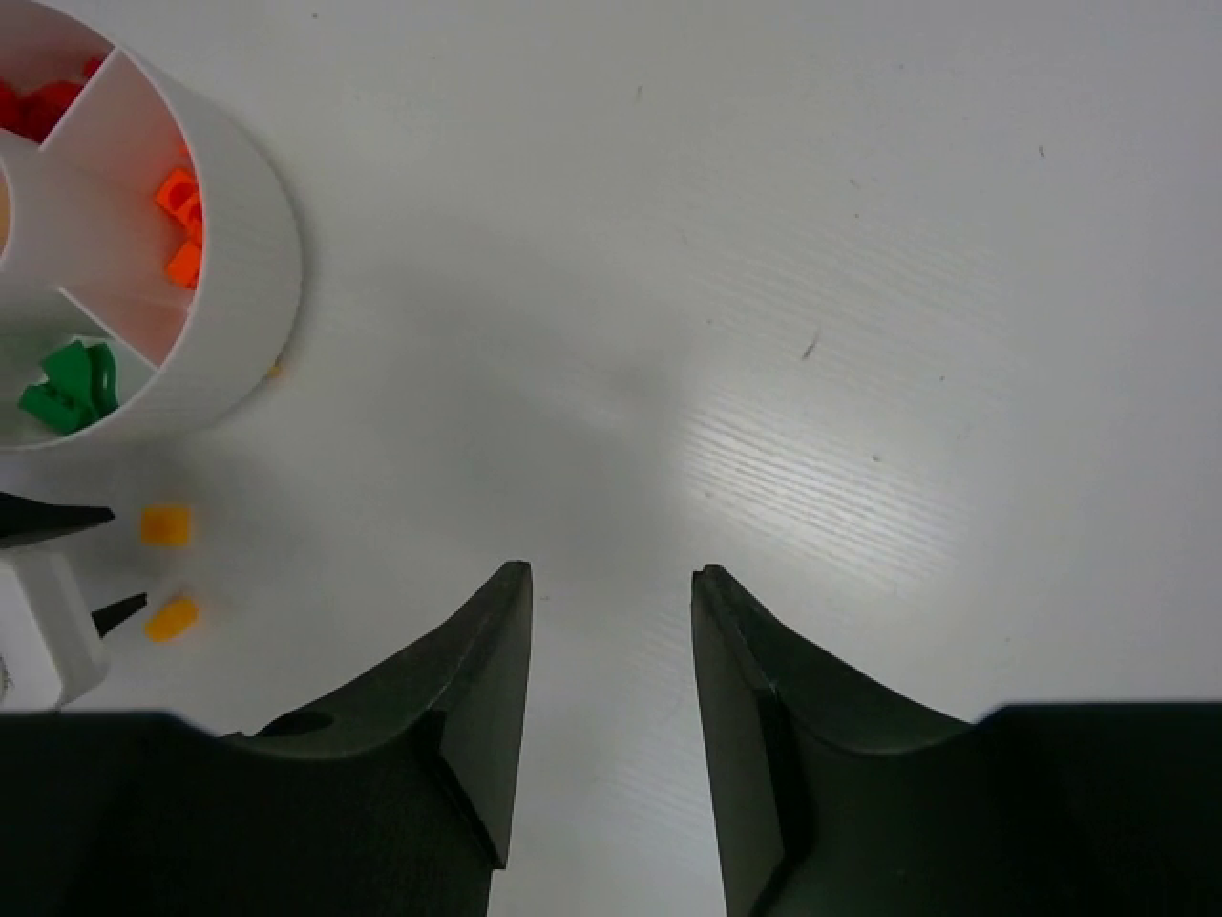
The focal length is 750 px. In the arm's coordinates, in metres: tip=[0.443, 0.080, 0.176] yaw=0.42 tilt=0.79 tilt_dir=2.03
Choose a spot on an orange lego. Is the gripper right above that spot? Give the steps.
Orange lego: pixel (163, 524)
Going straight down, the gripper lands at: (630, 488)
Error right in the image: about -0.214 m
Error up in the image: about -0.015 m
Image right, in the arm's axes = (cos(yaw), sin(yaw)) = (cos(0.42), sin(0.42)) = (0.913, 0.408)
Image up, in the arm's axes = (-sin(yaw), cos(yaw)) = (-0.408, 0.913)
Move = error right * image right + error up * image up = -0.214 * (0.913, 0.408) + (-0.015) * (-0.408, 0.913) = (-0.189, -0.101) m
New position = tip + move = (0.443, 0.080) + (-0.189, -0.101) = (0.254, -0.021) m
Length of the move = sqrt((-0.189)^2 + (-0.101)^2) = 0.214 m
Lined up (within 0.02 m)? 0.214 >= 0.02, so no
